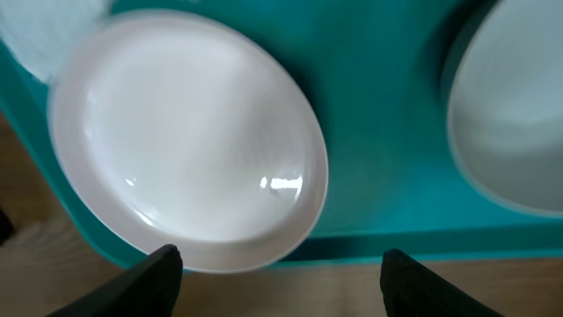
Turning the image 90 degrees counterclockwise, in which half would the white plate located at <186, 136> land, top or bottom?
bottom
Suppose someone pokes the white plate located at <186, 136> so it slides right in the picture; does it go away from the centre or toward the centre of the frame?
toward the centre
